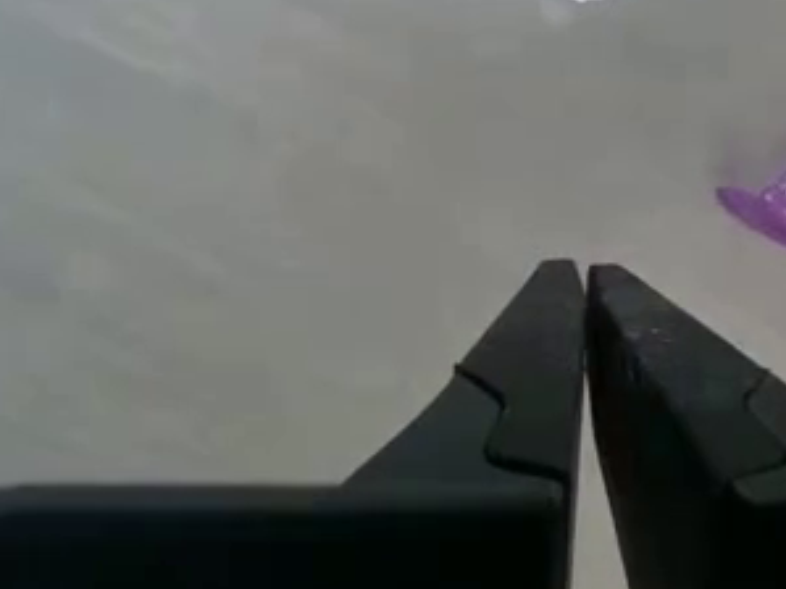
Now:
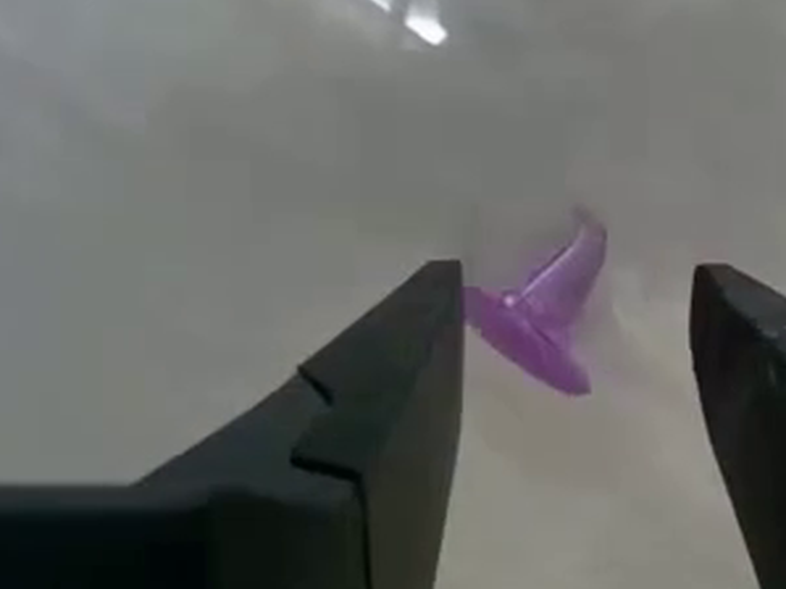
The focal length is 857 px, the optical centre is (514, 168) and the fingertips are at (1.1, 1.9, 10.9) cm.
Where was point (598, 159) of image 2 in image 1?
out of view
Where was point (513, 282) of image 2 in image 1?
[771, 180]
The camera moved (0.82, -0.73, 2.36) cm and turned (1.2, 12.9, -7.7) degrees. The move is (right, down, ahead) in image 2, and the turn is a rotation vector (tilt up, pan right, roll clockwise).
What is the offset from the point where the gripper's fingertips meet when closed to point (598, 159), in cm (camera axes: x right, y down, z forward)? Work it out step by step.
In image 1: out of view, so can't triangulate
Depth: about 11.6 cm
Right of the camera = (x - centre x) * depth / focal length = (598 - 514) * 11.6 / 857 = 1.1 cm
Down from the camera = (y - centre y) * depth / focal length = (159 - 168) * 11.6 / 857 = -0.1 cm
From the fingertips = (right, down, depth) - fingertips = (1.1, -0.1, 11.6) - (1.1, 1.9, 10.9) = (0.0, -2.0, 0.7) cm
Between the fingers? maybe
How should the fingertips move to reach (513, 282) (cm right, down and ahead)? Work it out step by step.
In image 1: (771, 180)
Lens distortion: small
Corrected for the turn = (771, 180) rotated by (-1.2, -12.9, 7.7) degrees = (567, 217)
Disparity in y = 217 - 282 = -65 px
Pixels from centre = 217 - 168 = 49 px
Depth = (focal length * move down - pixels from centre * move ahead) / disparity = (857 * (-0.73) - 49 * 2.36) / (-65) = (-625.61 - 115.64) / (-65) = -741.25 / (-65) = 11.4 cm
Right of the camera = (x - centre x) * depth / focal length = (513 - 514) * 11.4 / 857 = 0.0 cm
Down from the camera = (y - centre y) * depth / focal length = (282 - 168) * 11.4 / 857 = 1.5 cm
From the fingertips = (right, down, depth) - fingertips = (0.0, 1.5, 11.4) - (1.1, 1.9, 10.9) = (-1.1, -0.4, 0.5) cm
Between the fingers? maybe
